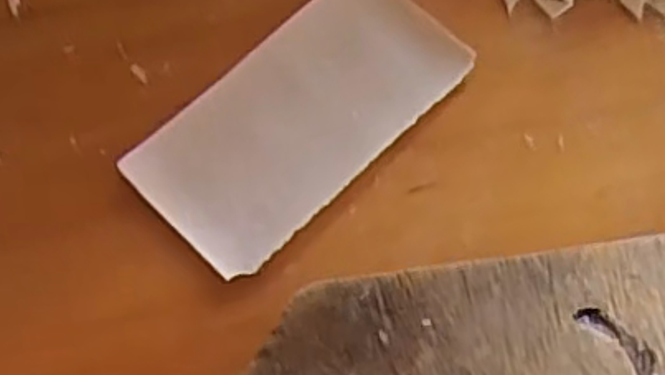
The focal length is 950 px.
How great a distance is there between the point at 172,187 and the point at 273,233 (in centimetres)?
3.2

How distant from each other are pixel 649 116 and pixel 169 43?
5.71 inches

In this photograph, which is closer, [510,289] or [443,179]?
[510,289]

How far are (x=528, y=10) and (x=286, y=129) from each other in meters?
0.08

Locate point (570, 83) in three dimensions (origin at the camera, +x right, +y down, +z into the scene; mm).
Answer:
(70, -31, 282)

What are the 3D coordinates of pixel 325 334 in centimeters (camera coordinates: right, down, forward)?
(-0.2, 3.7, 24.0)

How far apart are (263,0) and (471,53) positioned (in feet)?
0.22

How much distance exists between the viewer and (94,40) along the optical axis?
292 millimetres

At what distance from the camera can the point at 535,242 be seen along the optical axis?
0.872 ft

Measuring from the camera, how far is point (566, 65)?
284 millimetres

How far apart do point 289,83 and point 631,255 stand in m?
0.11

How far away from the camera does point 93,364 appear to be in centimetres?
25.5

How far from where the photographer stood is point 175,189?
268 millimetres

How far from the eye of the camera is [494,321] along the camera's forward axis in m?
0.24

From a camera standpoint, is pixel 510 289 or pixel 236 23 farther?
pixel 236 23

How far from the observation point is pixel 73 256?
0.871 ft

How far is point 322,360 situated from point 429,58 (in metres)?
0.10

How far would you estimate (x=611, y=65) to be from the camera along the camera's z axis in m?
0.28

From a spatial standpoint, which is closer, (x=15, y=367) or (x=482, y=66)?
(x=15, y=367)

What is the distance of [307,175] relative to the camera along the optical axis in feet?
0.89

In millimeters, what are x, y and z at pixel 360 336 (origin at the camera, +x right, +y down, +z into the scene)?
(7, 38, 240)
